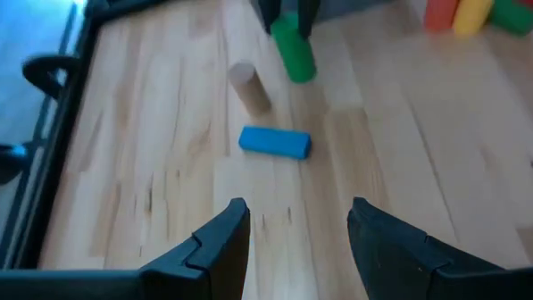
1. If the column index for the cylinder at <244, 77> were accidentally copied from the red block at <436, 14>, would it be too large or too small, with columns numbered left to right?
Too large
2. After a horizontal flip of the picture, would the cylinder at <244, 77> sit further to the right or left than the red block at <436, 14>?
Right
